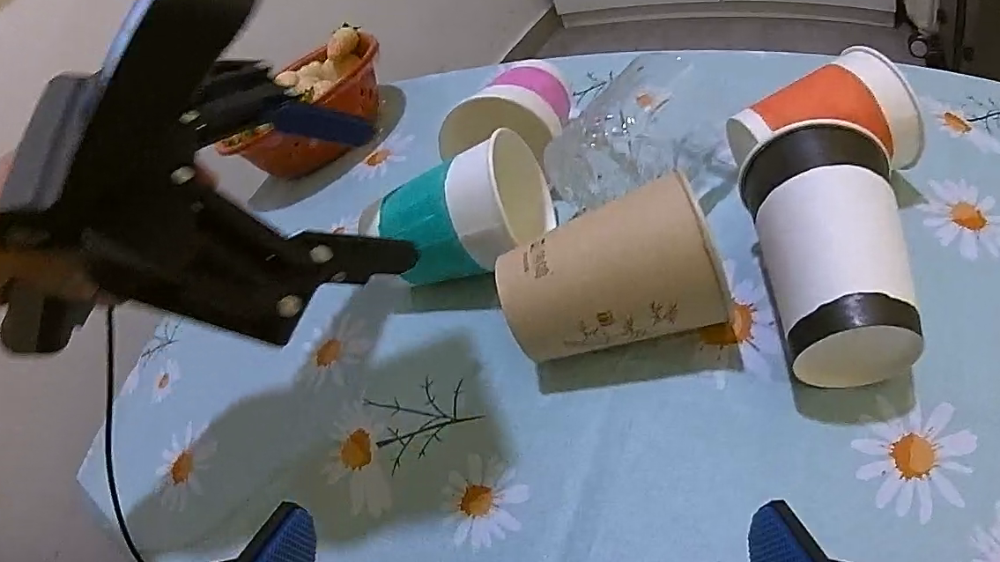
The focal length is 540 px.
<question>If the brown paper cup near (634, 269) were stacked directly on top of the teal-sleeved cup near (483, 203), which way would the brown paper cup near (634, 269) have to shift sideways in the image: right or left? Return JSON.</question>
<answer>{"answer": "left"}</answer>
<question>If I crop a thin strip at a time from the left side, which of the brown paper cup near (634, 269) or the teal-sleeved cup near (483, 203) stays in the picture longer? Return JSON.</question>
<answer>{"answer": "the brown paper cup"}</answer>
